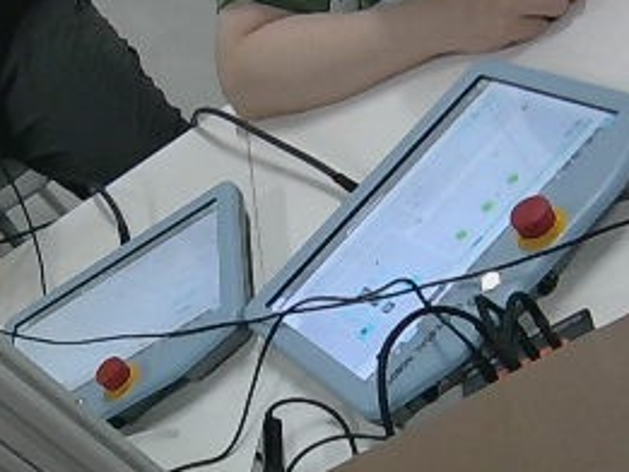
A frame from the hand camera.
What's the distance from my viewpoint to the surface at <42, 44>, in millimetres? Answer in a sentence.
The surface at <42, 44> appears at a camera distance of 1509 mm.
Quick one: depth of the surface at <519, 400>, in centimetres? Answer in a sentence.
Along the camera's viewing axis, the surface at <519, 400> is 56.5 cm out.
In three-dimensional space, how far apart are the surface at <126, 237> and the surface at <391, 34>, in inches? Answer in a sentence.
The surface at <126, 237> and the surface at <391, 34> are 13.5 in apart.
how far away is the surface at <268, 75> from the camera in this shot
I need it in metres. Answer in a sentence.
The surface at <268, 75> sits 1.101 m from the camera.
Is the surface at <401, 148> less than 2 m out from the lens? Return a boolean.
true
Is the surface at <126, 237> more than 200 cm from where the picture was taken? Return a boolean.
false
